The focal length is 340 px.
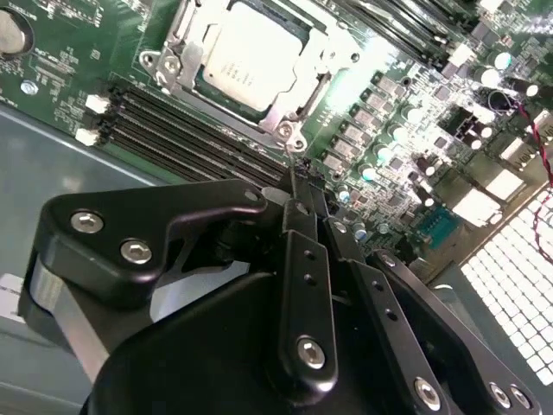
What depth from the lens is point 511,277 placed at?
0.568 feet

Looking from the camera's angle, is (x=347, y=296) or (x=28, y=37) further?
(x=28, y=37)

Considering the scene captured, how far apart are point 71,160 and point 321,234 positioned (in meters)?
0.157

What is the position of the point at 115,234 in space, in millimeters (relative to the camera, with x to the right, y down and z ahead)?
(-34, 6, 71)

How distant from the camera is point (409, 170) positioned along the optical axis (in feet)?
0.699

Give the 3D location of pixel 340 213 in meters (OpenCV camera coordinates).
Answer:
(0.039, 0.005, 0.207)

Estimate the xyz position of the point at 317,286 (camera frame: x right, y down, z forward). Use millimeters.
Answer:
(10, 20, 83)

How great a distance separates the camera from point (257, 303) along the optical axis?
79mm

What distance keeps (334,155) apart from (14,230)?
225mm

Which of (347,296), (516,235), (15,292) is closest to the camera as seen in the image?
(347,296)

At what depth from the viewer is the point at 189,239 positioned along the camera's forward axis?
0.306 ft

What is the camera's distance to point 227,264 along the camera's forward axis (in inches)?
4.29

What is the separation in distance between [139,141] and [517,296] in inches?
8.60

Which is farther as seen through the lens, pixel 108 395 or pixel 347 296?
pixel 347 296

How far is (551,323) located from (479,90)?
0.405ft

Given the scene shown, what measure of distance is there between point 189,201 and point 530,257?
6.73 inches

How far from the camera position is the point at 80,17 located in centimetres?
17.1

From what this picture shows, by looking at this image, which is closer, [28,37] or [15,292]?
[15,292]

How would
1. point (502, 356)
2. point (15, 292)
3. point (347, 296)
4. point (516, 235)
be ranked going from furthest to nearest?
1. point (516, 235)
2. point (502, 356)
3. point (15, 292)
4. point (347, 296)

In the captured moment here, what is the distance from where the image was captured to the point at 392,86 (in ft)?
0.595

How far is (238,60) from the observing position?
17.3 cm

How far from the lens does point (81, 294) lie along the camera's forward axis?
0.067 m

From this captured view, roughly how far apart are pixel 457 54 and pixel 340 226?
4.26 inches
